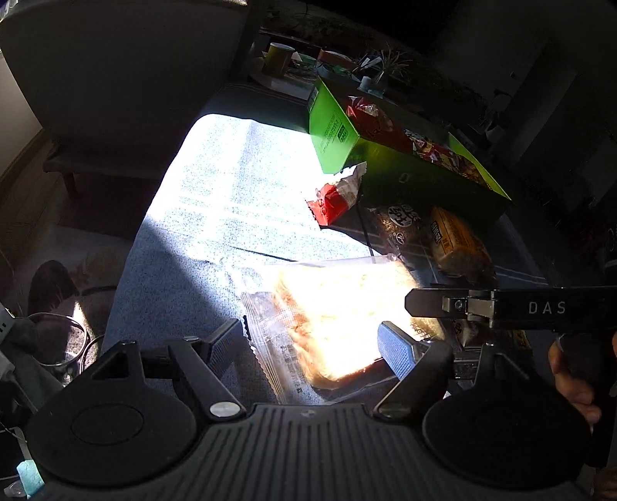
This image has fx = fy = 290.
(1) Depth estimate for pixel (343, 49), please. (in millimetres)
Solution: It's about 1949 millimetres away.
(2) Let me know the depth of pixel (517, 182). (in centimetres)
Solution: I'd say 338.6 centimetres.
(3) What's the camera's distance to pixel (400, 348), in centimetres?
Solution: Depth: 10.6 centimetres.
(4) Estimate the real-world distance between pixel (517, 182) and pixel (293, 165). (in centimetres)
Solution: The distance is about 453.1 centimetres.
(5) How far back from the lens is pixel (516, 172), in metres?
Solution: Depth: 3.434 metres.
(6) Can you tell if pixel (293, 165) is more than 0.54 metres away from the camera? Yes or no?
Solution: No
